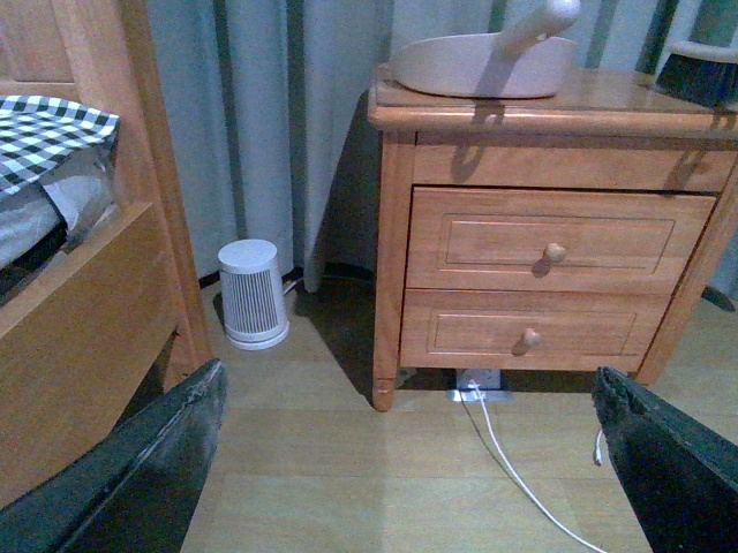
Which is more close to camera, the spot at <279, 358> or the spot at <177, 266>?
The spot at <177, 266>, by the look of it.
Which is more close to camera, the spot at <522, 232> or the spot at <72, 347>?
The spot at <72, 347>, by the look of it.
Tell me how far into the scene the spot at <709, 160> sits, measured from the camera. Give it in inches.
I'd say 21.6 in.
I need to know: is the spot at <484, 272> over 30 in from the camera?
no
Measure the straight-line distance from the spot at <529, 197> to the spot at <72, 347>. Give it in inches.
Just about 20.4 in.
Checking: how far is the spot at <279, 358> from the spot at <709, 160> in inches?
Straight line: 28.6 in.
